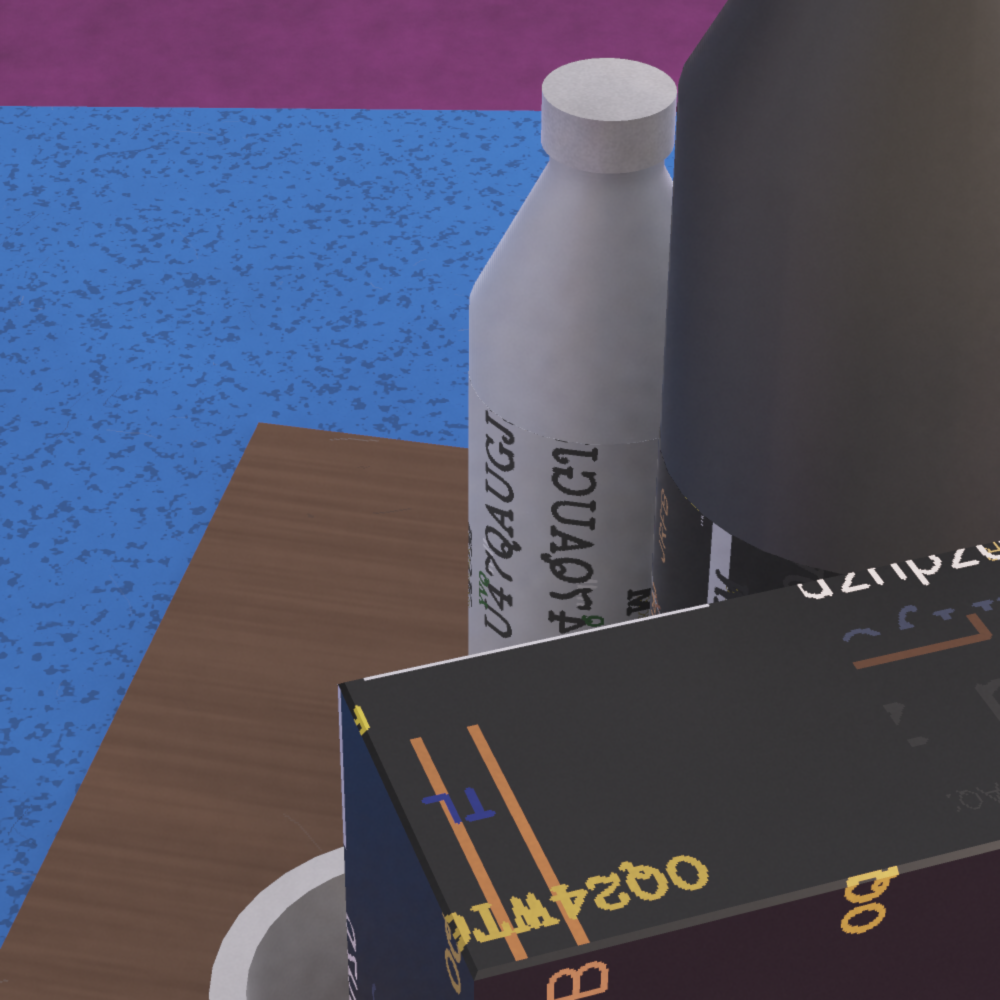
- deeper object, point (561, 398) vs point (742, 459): point (561, 398)
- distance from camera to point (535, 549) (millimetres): 627
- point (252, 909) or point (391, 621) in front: point (252, 909)
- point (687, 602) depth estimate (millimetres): 525
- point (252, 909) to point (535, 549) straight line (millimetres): 114
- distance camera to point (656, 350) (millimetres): 595
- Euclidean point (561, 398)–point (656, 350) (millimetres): 24
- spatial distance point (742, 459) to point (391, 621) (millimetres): 251
